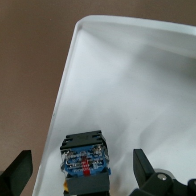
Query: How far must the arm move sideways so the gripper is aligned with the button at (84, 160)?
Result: right 3 millimetres
